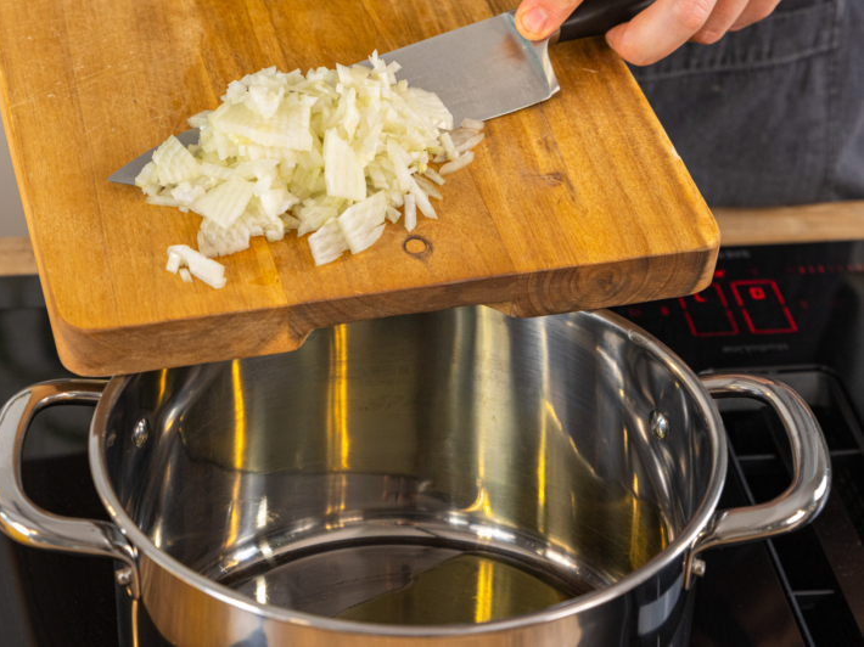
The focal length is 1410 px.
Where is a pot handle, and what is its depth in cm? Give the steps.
Pixel: (20, 504)
Edges: (10, 399), (134, 596)
Size in pixels = sqrt((134 - 10)^2 + (596 - 399)^2) = 233 px
Actual size: about 8.5 cm
Distance = focal length * actual size / size in pixels = 1410 * 8.5 / 233 = 51.4 cm
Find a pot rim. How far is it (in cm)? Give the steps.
Pixel: (438, 631)
Edges: (136, 549), (721, 490)
Size in pixels = sqrt((721 - 136)^2 + (549 - 490)^2) = 588 px
Actual size: about 20.5 cm
Distance = focal length * actual size / size in pixels = 1410 * 20.5 / 588 = 49.2 cm
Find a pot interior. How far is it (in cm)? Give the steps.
Pixel: (415, 463)
Edges: (108, 473), (712, 454)
Size in pixels = sqrt((712 - 108)^2 + (473 - 454)^2) = 604 px
Actual size: about 27.9 cm
Distance = focal length * actual size / size in pixels = 1410 * 27.9 / 604 = 65.1 cm
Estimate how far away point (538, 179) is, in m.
0.61
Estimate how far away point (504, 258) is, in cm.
57.4
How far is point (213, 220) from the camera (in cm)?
57.1
